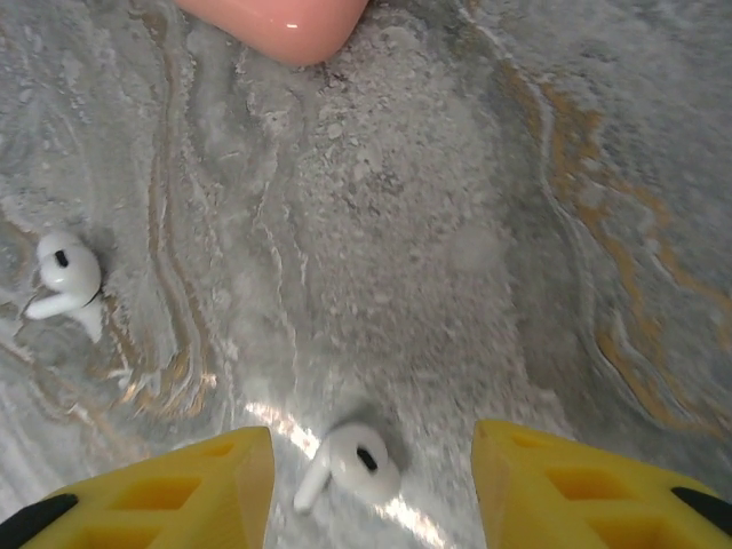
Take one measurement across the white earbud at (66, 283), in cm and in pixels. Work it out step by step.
Physical size ~ 2.6 cm
Edge pixels: (61, 314), (74, 236)
Apparent size = sqrt((74 - 61)**2 + (314 - 236)**2) = 79 px
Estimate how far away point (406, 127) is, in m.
0.111
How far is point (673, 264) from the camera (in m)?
0.097
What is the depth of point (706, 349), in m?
0.096
